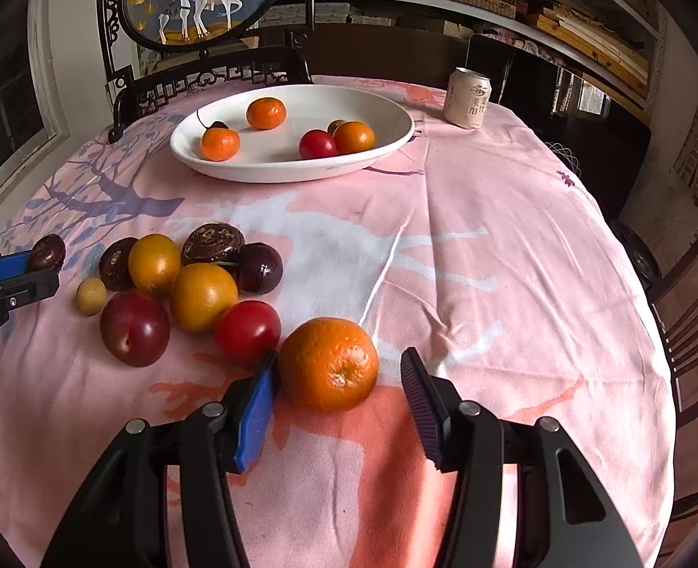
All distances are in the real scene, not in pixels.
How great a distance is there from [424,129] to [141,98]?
52.2 cm

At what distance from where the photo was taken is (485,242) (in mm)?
190

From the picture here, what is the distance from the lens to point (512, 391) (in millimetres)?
124

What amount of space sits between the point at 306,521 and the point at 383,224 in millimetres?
183

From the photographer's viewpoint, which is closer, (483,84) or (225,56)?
(483,84)

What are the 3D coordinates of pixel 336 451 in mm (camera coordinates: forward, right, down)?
(108, -5, 73)

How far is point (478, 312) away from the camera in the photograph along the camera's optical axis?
0.153 m

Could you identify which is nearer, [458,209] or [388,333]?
[388,333]

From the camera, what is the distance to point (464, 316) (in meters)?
0.151

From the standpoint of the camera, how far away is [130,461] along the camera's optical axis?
47 millimetres

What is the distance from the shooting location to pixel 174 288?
0.120 m

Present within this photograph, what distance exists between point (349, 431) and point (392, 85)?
60.6cm

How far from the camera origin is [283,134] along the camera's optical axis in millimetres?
276

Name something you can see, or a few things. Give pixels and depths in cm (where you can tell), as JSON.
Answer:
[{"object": "white plate", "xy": [384, 139]}, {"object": "dark plum", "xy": [260, 268], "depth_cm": 14.3}, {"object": "deep red plum", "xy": [134, 328], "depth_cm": 10.4}, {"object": "red tomato", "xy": [248, 331], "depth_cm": 11.7}, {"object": "dark carved stand", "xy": [209, 82], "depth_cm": 38.0}, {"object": "yellow-orange fruit", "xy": [203, 297], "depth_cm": 12.1}]

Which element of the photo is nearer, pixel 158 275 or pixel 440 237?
pixel 158 275

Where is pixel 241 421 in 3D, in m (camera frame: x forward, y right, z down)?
(0.072, -0.031, 0.041)

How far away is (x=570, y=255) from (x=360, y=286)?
7.53 inches

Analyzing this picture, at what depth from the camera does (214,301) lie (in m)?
0.123
